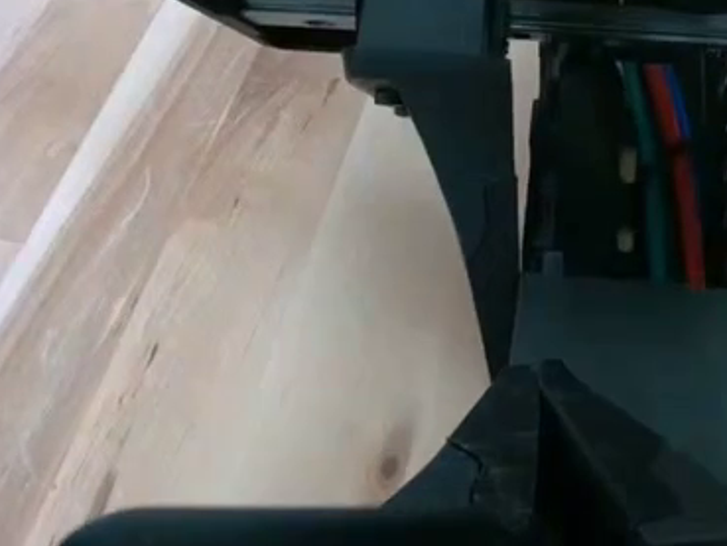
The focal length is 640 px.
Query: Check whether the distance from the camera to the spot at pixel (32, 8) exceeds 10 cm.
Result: yes
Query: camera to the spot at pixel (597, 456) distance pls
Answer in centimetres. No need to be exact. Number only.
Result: 7
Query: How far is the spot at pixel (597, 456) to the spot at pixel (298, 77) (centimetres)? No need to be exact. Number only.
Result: 15
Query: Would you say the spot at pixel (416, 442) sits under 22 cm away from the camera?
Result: yes
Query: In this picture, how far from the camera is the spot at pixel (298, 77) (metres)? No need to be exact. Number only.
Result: 0.19
